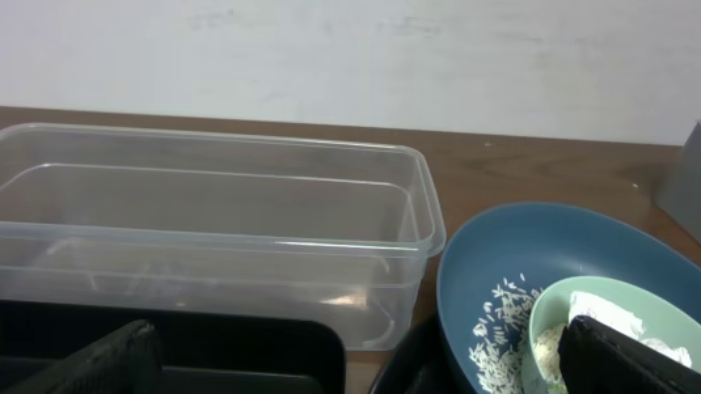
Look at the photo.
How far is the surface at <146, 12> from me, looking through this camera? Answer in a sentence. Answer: Looking through the camera, the surface at <146, 12> is about 52.9 cm away.
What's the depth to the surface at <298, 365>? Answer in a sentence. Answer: In this image, the depth of the surface at <298, 365> is roughly 26.7 cm.
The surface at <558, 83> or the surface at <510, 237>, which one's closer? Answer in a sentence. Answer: Of the surface at <510, 237> and the surface at <558, 83>, the one in front from the camera's view is the surface at <510, 237>.
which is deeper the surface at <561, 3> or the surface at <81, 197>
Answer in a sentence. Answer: Comparing the surface at <561, 3> with the surface at <81, 197>, the object at greater depth is the surface at <561, 3>.
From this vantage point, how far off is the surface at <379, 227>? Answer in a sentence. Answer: From where the picture was taken, the surface at <379, 227> is about 37.1 cm away.
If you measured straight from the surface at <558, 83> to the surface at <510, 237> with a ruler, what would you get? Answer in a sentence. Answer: Taking depth into account, the surface at <558, 83> and the surface at <510, 237> are 35.3 cm apart.
